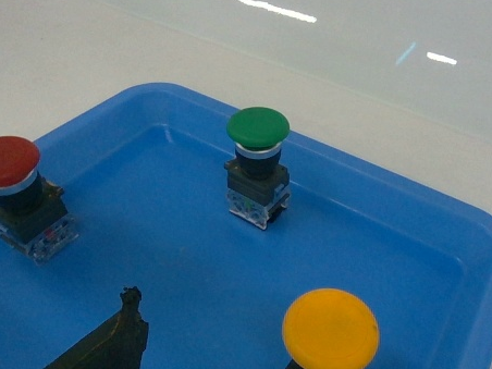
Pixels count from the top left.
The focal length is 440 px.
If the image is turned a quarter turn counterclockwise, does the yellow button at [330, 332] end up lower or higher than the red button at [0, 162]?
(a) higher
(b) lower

a

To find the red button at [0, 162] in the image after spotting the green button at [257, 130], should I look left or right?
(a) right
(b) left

b

